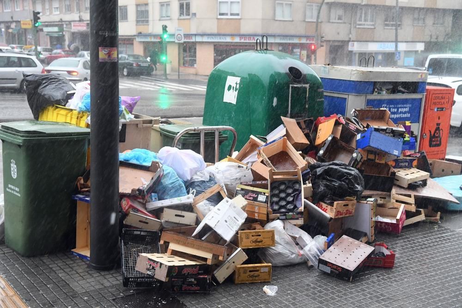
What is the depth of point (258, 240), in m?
4.648
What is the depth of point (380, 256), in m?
4.910
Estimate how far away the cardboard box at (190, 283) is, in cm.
419.5
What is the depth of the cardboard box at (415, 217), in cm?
622.7
